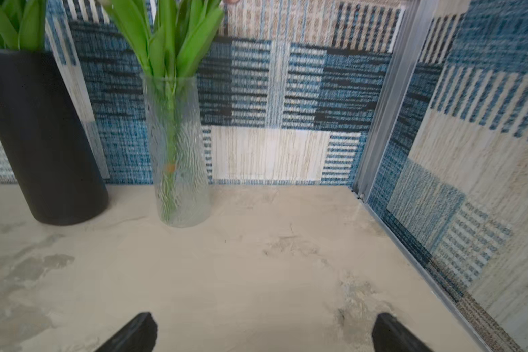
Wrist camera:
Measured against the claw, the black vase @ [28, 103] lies left.
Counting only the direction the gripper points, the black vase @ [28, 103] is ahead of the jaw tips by 22.2 centimetres.
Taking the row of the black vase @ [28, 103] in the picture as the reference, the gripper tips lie below it.
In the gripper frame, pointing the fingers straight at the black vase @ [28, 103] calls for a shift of 26.9 centimetres to the left and 6.2 centimetres up.
